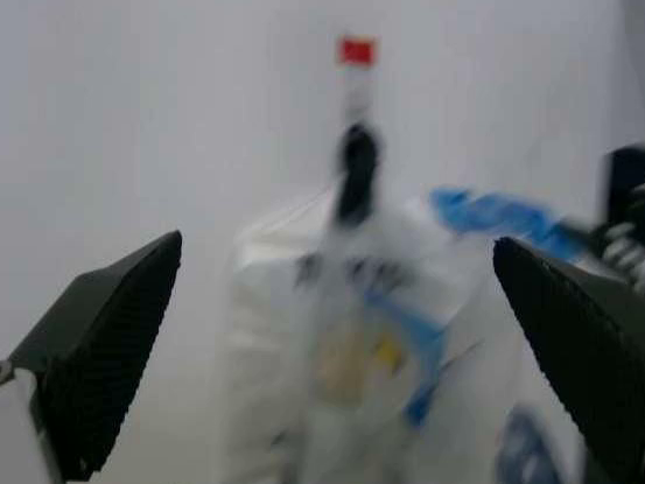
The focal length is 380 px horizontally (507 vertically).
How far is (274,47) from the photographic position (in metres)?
0.415

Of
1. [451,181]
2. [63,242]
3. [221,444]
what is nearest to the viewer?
[63,242]

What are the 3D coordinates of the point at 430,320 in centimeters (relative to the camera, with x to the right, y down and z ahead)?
(14.4, 7.8, 50.9)

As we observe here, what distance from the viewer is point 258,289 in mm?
403

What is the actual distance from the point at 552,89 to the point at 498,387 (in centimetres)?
36.3

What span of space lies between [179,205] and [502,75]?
474mm

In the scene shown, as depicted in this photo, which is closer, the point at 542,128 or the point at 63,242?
the point at 63,242

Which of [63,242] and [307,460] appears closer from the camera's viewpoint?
[63,242]

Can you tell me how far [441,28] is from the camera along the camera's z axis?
50.9 cm

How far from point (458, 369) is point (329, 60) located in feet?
1.231

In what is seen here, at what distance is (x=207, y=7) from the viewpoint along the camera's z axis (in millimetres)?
383

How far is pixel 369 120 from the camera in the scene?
47.1cm

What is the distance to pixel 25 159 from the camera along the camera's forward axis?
32.6 centimetres

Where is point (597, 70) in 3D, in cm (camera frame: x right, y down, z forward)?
(46.3, -21.7, 65.0)

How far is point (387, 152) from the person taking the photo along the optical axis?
0.486 meters

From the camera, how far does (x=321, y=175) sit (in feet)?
1.471

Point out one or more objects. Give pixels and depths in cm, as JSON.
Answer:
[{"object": "garbage bag", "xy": [378, 344], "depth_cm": 47.8}]

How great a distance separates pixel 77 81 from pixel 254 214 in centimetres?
19.4
